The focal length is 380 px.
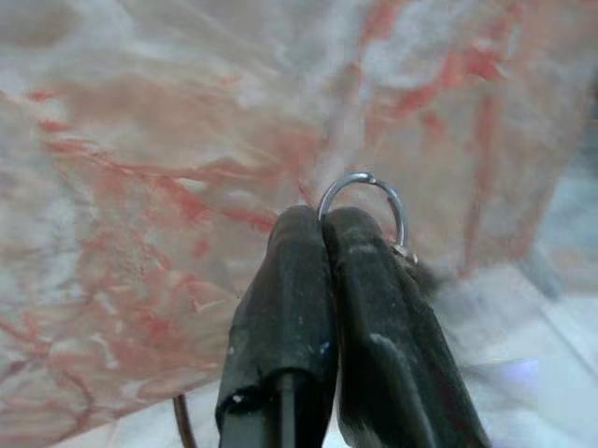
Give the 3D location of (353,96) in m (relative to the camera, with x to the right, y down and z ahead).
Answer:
(0.057, -0.119, 0.349)

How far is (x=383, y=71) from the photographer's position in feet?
1.131

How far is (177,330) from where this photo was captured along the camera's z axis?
17.70 inches

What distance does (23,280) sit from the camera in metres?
0.337

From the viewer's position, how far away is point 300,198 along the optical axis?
39.5 centimetres

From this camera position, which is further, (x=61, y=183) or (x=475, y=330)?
(x=475, y=330)

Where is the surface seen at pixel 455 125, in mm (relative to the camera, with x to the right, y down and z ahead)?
(184, -111, 420)

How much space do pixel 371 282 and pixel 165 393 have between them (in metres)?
0.548

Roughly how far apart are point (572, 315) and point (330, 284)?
3.444ft

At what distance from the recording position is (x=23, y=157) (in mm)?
276

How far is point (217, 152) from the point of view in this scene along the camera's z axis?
328 mm

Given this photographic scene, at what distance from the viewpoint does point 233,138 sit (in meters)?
0.326

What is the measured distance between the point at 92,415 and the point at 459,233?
572 millimetres

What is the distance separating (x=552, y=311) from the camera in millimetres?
874

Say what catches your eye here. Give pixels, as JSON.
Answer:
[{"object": "silver key ring", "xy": [363, 176]}]

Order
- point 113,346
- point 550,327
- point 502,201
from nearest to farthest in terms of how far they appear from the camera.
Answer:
point 113,346, point 502,201, point 550,327

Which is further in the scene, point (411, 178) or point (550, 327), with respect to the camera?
point (550, 327)

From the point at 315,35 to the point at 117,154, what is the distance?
18.6 centimetres
